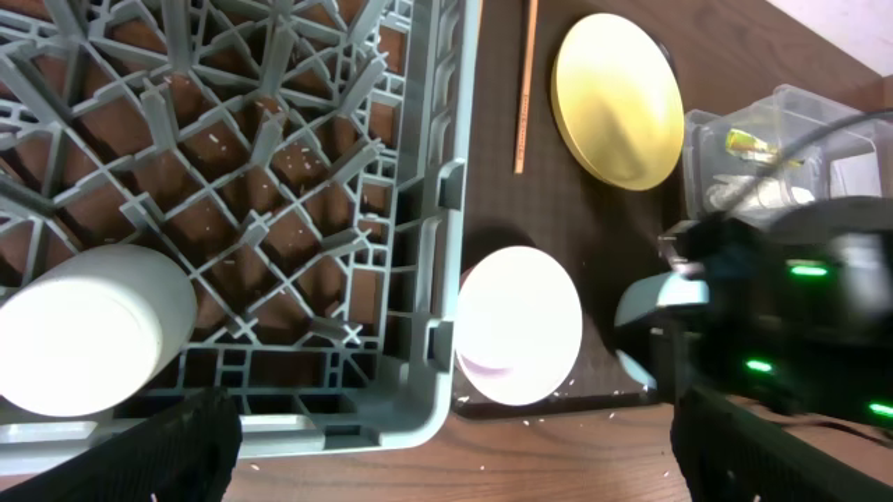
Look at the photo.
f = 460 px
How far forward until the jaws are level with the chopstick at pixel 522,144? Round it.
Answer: 34 centimetres.
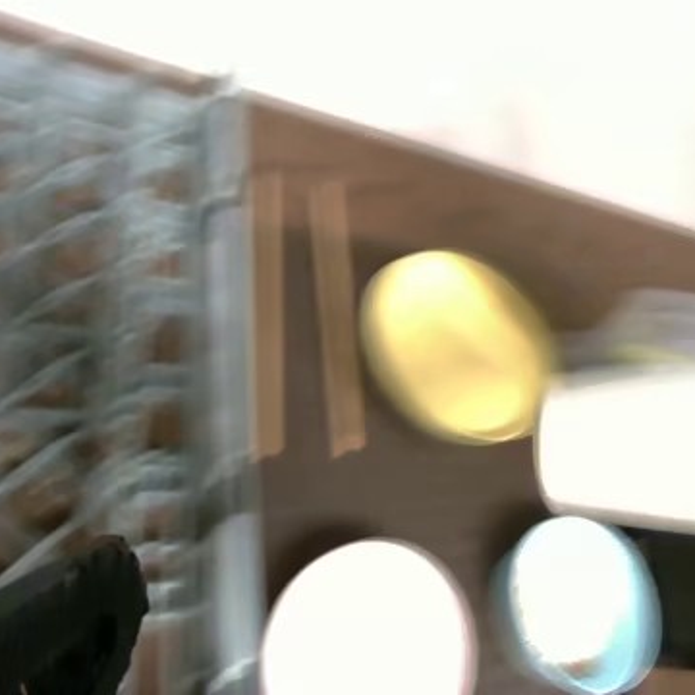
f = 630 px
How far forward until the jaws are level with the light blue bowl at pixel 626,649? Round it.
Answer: 25 centimetres.
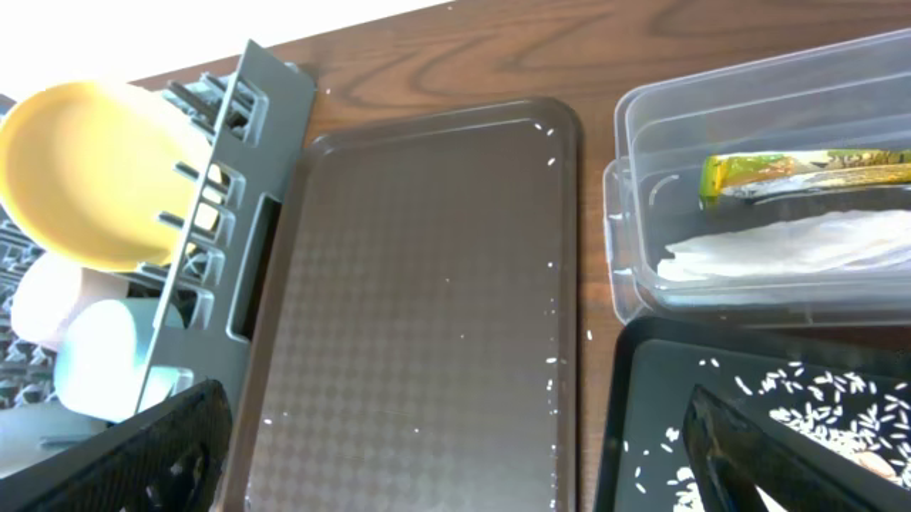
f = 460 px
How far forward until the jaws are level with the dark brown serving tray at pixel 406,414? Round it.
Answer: 21 centimetres.
